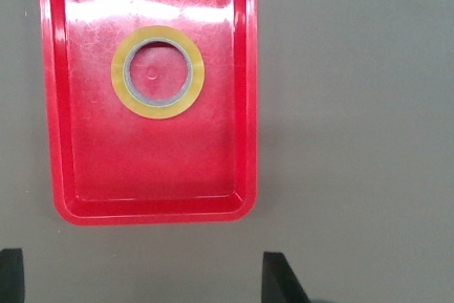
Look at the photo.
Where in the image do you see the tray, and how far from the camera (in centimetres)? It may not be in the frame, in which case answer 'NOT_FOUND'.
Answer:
(150, 175), 55.1 centimetres
